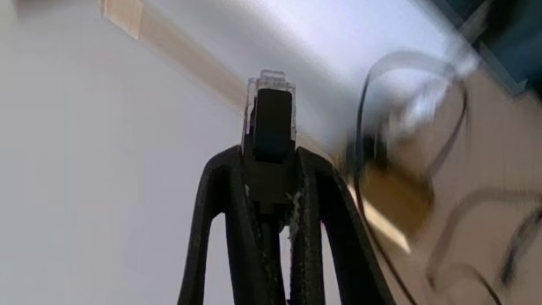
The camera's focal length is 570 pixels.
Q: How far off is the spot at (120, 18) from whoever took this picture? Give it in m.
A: 0.638 metres, roughly.
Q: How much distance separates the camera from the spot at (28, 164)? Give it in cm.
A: Estimated at 50.5 centimetres.
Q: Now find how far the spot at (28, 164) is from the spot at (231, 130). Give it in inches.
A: The distance is about 10.1 inches.
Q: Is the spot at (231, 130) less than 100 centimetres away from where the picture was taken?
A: Yep
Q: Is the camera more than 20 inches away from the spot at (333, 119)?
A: Yep
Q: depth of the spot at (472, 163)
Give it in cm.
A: 67.5 centimetres from the camera.
